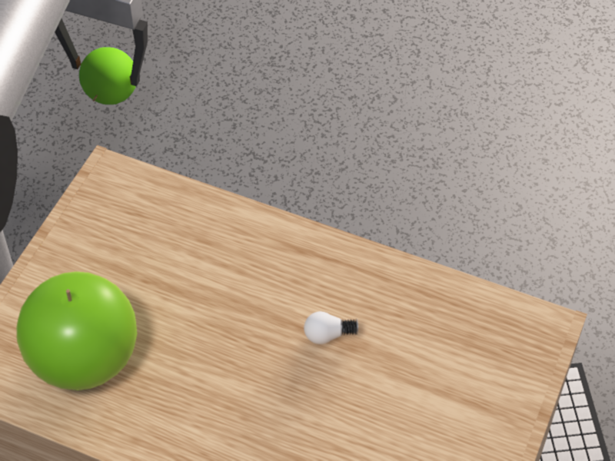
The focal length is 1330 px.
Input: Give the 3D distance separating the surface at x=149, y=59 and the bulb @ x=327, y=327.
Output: Around 1.19 m.
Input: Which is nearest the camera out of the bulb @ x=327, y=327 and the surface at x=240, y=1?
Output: The bulb @ x=327, y=327.
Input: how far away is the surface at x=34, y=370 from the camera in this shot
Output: Around 0.86 m.
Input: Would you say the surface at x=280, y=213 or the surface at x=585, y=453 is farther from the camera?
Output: The surface at x=585, y=453.
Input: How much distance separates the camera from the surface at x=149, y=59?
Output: Around 2.02 m.
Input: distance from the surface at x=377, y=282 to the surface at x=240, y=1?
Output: Around 1.22 m.
